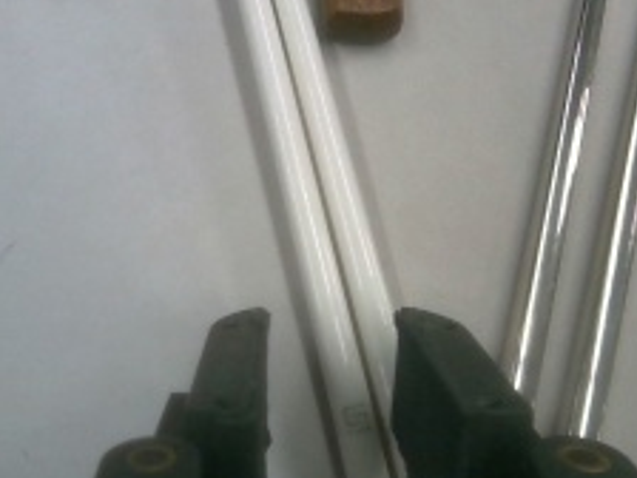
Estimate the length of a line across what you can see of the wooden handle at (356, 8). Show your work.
True size ~ 1.5 cm
Edges: (325, 8), (402, 8)
Apparent size = 402 - 325 = 77 px
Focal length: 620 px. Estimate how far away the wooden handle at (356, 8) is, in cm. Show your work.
Distance from the camera = focal length * true size / apparent size = 620 * 1.5 / 77 = 12.1 cm
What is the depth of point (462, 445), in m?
0.07
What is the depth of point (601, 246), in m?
0.13
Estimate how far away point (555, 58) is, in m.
0.13
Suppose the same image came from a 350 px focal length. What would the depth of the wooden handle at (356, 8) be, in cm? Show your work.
Distance from the camera = focal length * true size / apparent size = 350 * 1.5 / 77 = 6.8 cm
